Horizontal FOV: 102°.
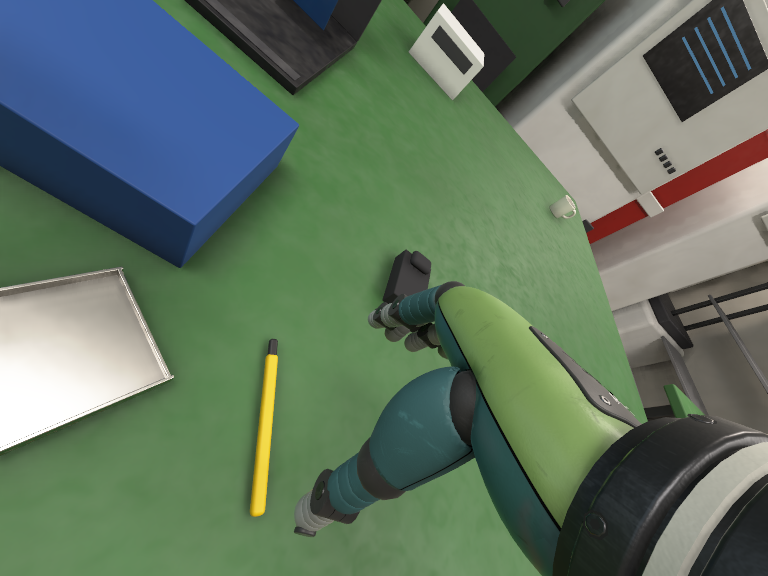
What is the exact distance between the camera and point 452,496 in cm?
39.8

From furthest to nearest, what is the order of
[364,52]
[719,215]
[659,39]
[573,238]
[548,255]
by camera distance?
[719,215]
[659,39]
[573,238]
[548,255]
[364,52]

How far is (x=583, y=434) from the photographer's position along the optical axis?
68 mm

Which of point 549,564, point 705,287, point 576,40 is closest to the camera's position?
point 549,564

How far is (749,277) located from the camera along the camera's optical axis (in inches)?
123.31

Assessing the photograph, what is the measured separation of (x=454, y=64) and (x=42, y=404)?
4.200 ft

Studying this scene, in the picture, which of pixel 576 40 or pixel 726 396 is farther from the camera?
pixel 726 396

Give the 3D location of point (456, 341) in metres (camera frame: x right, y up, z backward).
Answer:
(0.025, -0.019, -0.108)

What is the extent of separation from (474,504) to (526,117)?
7.824 ft

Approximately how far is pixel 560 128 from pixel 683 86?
607 millimetres

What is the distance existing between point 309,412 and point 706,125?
275.1 cm

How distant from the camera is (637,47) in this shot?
5.497 feet

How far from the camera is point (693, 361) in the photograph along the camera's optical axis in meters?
3.108

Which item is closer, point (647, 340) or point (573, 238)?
point (573, 238)

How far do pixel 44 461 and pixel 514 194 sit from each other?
4.036 ft

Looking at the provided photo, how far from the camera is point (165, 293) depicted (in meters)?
0.296

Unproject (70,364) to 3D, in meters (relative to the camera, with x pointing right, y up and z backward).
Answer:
(-0.235, -0.057, -0.232)

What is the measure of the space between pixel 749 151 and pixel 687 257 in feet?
2.766

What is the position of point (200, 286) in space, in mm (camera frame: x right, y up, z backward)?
(-189, 2, -318)

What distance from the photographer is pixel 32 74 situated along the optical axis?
23.1 cm

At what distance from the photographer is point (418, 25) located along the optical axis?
4.246 feet

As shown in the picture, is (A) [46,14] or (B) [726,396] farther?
(B) [726,396]

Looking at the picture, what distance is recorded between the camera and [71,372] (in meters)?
0.231
